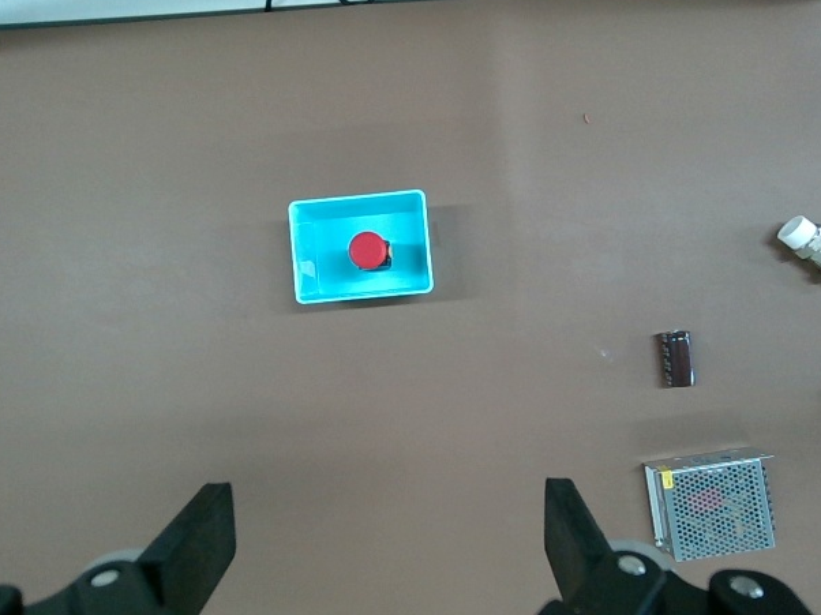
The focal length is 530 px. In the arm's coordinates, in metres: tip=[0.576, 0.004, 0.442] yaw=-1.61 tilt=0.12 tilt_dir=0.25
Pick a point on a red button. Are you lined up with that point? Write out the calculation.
Red button: pixel (368, 247)
Going straight down, the gripper lands at: (431, 355)
Error right in the picture ≈ -0.059 m
Error up in the picture ≈ 0.118 m
Picture right, in the arm's axes = (cos(yaw), sin(yaw)) = (cos(-1.61), sin(-1.61)) = (-0.039, -0.999)
Picture up, in the arm's axes = (-sin(yaw), cos(yaw)) = (0.999, -0.039)
Move = error right × picture right + error up × picture up = -0.059 × (-0.039, -0.999) + 0.118 × (0.999, -0.039) = (0.120, 0.054) m
Goal = tip + move = (0.576, 0.004) + (0.120, 0.054) = (0.696, 0.058) m
Length of the move = √(0.120² + 0.054²) = 0.132 m
Lined up (within 0.02 m)? 0.132 ≥ 0.02, so no
